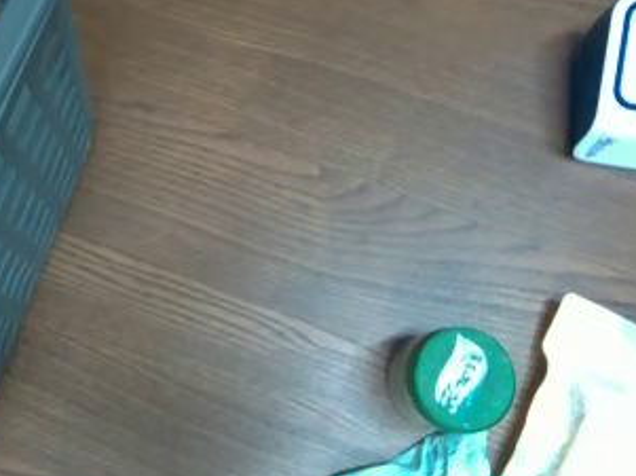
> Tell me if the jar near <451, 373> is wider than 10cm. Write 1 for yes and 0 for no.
0
